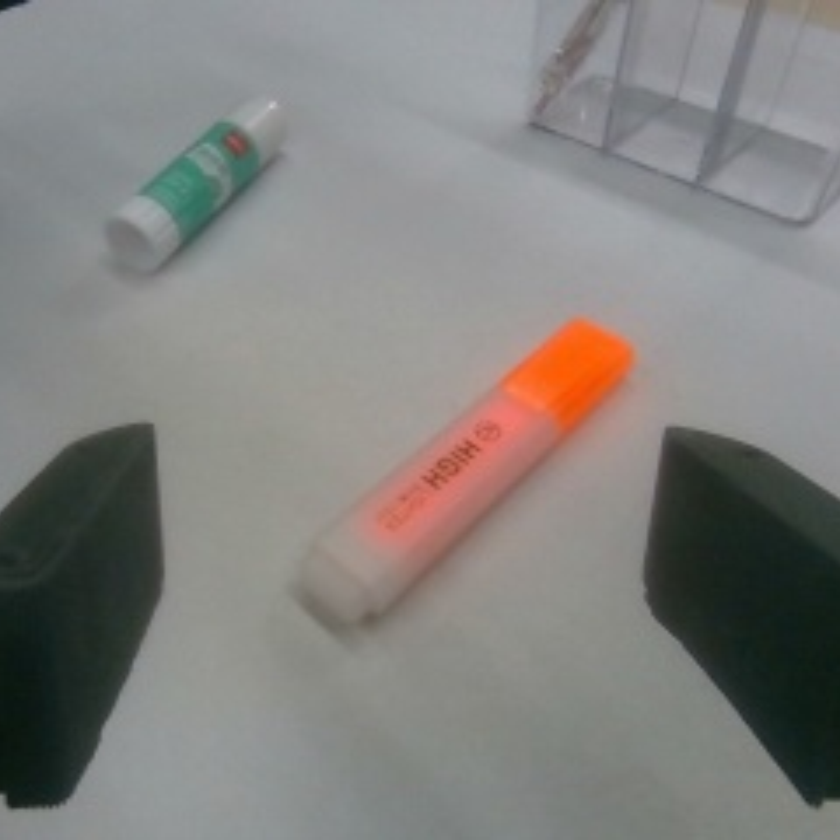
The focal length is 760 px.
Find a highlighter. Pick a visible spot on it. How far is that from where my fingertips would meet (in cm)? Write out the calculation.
Where the fingertips would meet: at (395, 464), depth ≈ 11.2 cm
Highlighter: at (470, 474), depth ≈ 20.0 cm
Forward = object depth − fingertip depth = 20.0 − 11.2 = 8.8 cm
Right of the fingertips ≈ 2.7 cm
Down from the fingertips ≈ 0.8 cm
Total distance = √(forward² + right² + down²) = √(8.8² + 2.7² + 0.8²) = 9.2 cm
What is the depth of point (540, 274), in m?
0.27
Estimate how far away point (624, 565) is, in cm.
19.6
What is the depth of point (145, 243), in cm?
27.9
